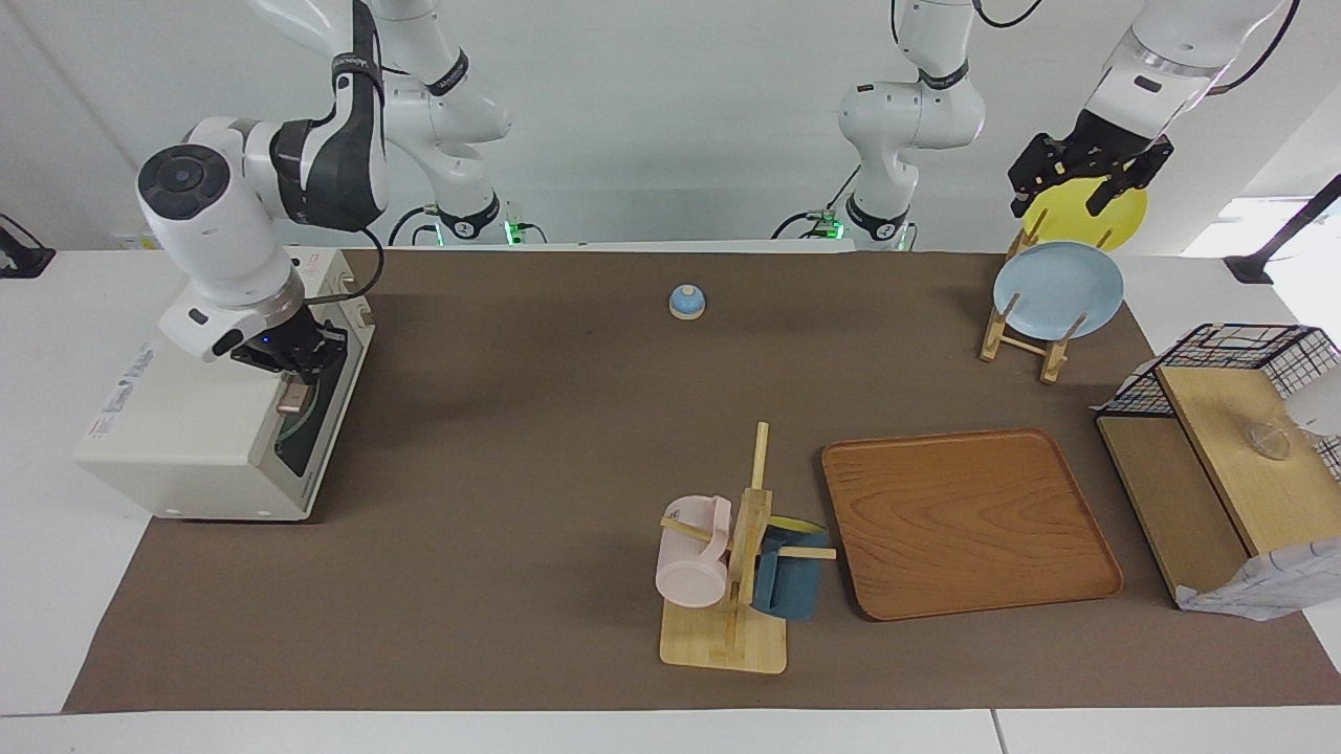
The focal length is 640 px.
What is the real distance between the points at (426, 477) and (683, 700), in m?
0.48
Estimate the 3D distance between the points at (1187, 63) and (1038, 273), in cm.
55.0
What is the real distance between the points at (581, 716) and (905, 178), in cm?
105.4
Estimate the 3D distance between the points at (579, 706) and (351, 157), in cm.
66.0
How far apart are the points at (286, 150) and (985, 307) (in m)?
1.09
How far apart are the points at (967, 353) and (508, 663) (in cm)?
87.3
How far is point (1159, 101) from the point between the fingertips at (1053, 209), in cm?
20.6
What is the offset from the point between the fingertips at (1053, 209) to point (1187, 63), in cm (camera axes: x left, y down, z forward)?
0.9, -7.0, -20.5
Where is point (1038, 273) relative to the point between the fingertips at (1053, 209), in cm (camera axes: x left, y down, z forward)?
-16.0, 2.4, 31.0
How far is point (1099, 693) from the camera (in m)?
0.80
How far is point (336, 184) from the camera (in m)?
0.61
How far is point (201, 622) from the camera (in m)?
0.83
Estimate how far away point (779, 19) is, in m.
1.50
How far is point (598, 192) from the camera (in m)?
1.88
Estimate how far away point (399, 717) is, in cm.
77.4
